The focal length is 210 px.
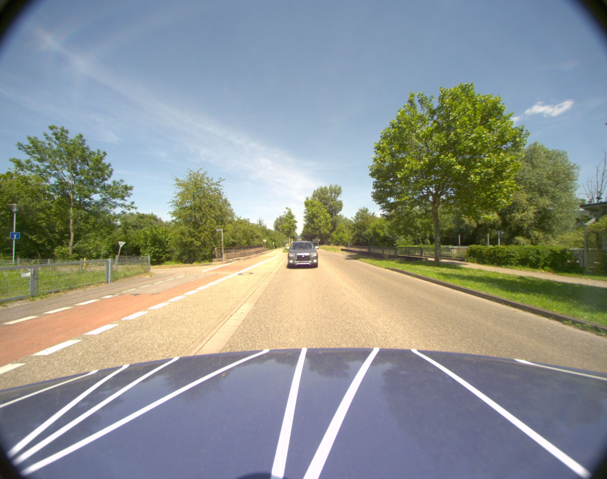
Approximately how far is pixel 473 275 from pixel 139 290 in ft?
55.1

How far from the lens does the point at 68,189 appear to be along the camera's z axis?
72.7 feet

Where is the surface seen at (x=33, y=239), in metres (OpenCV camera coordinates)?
(-26.33, -0.27, 20.67)

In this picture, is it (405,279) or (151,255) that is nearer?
(405,279)

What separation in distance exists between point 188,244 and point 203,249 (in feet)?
5.34

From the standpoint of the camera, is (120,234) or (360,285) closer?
(360,285)

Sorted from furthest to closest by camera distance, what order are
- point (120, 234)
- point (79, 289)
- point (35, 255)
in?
point (120, 234), point (35, 255), point (79, 289)

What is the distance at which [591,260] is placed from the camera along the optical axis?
1259 cm

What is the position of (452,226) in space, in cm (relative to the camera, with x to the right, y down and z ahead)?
(2596, -262, 3746)

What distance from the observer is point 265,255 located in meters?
24.3

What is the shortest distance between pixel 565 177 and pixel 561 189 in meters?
1.50

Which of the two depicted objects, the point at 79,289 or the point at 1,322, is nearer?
the point at 1,322

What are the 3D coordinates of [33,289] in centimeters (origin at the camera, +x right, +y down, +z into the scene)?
(-1048, 184, 824)

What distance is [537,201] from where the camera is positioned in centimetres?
2409

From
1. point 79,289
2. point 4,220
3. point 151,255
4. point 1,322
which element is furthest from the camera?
point 4,220

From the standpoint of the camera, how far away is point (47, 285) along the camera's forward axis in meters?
8.80

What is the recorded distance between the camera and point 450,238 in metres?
36.7

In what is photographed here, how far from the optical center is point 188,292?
24.9ft

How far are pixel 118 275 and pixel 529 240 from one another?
3898 cm

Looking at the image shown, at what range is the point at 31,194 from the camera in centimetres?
2076

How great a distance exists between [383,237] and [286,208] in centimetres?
2653

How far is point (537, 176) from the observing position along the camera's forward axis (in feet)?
81.0

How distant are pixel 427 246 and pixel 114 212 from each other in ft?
136
